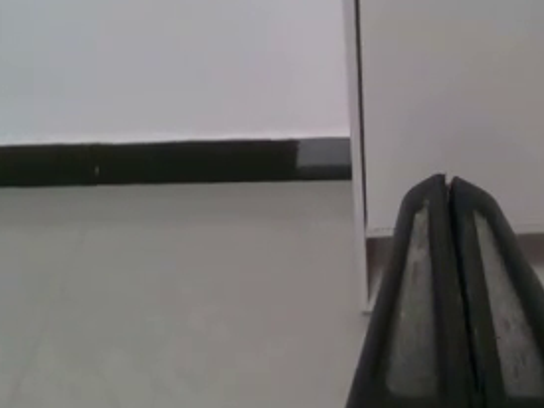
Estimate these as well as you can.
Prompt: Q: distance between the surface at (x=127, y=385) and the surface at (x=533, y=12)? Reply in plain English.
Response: The actual distance between the surface at (x=127, y=385) and the surface at (x=533, y=12) is close to 25.9 in.

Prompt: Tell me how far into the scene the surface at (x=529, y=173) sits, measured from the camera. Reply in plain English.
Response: The surface at (x=529, y=173) has a depth from the camera of 27.5 in.

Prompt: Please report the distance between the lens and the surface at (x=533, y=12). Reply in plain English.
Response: In camera coordinates, the surface at (x=533, y=12) has a depth of 22.8 in.

